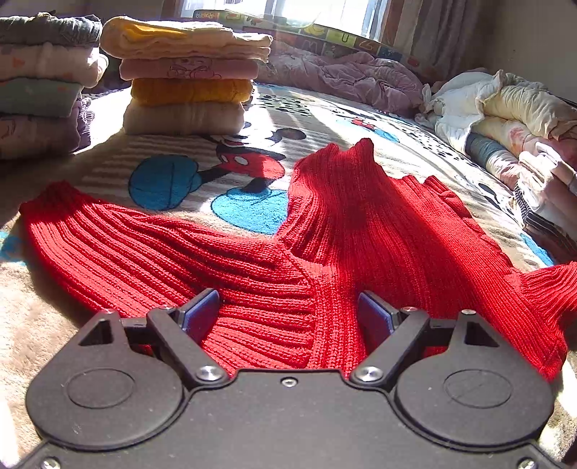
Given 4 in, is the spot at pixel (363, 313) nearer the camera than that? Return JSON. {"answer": false}
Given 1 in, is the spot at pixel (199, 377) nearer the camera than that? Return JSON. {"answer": false}
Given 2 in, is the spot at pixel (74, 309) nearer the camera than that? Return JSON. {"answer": false}
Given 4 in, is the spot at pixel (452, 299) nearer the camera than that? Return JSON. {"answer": false}
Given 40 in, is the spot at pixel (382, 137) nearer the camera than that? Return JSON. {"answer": true}
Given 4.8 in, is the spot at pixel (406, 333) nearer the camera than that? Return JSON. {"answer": true}
